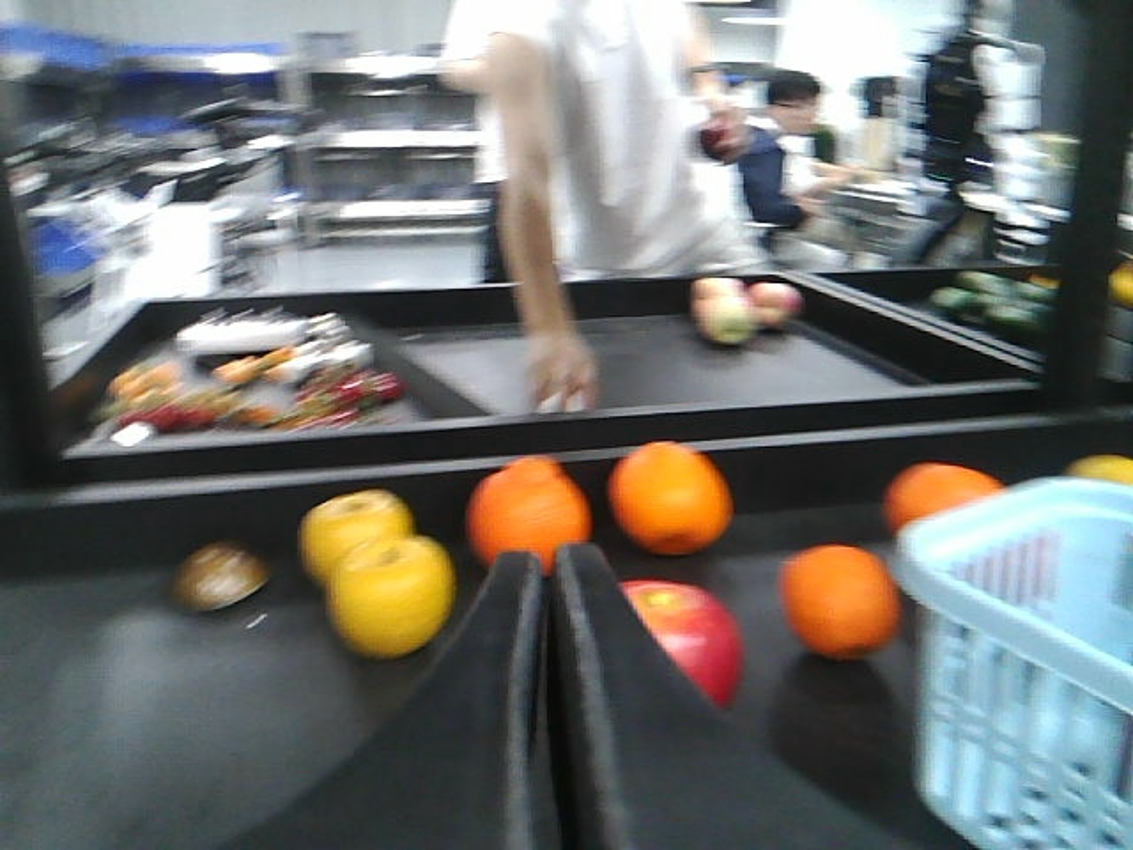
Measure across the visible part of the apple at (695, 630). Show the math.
Real span ≈ 7.7 cm
Edges: (657, 580), (737, 684)
Span in pixels = sqrt((737 - 657)^2 + (684 - 580)^2) = 131 px
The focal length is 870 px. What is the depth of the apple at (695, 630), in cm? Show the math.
Distance from the camera = focal length * real span / span in pixels = 870 * 7.7 / 131 = 51.1 cm
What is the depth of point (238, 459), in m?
0.830
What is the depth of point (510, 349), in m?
1.425
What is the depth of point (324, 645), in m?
0.621
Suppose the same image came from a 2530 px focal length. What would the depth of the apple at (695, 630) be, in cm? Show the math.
Distance from the camera = focal length * real span / span in pixels = 2530 * 7.7 / 131 = 148.7 cm
